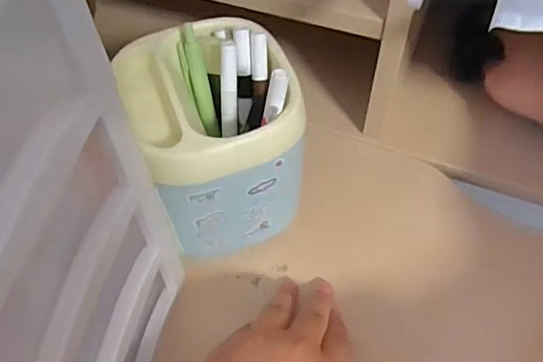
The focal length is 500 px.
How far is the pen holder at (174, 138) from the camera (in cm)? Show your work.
Edges: (184, 23), (268, 239)
Real size ≈ 15.0 cm
Size in the image = sqrt((268 - 184)^2 + (239 - 23)^2) = 232 px
Distance = focal length * real size / size in the image = 500 * 15.0 / 232 = 32.3 cm
